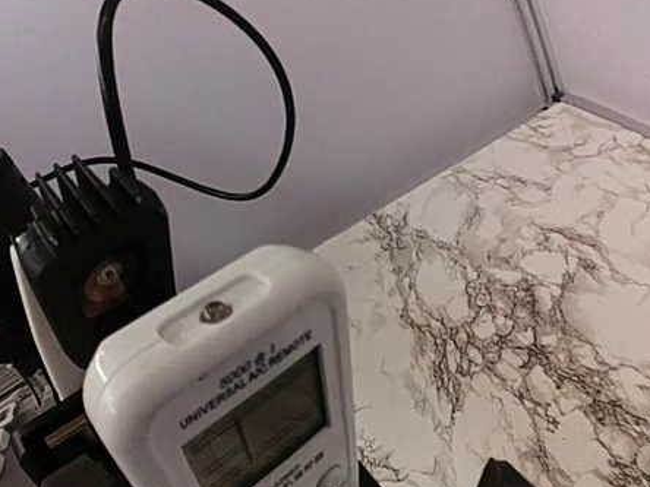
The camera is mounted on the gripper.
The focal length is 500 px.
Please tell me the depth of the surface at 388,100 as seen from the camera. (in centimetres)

About 72.7 cm.

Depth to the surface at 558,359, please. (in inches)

About 16.0 in.

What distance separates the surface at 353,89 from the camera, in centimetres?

About 70.5 cm.

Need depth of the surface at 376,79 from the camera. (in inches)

About 27.9 in.

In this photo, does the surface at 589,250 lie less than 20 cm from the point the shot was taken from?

No.

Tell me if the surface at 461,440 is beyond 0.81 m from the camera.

No.

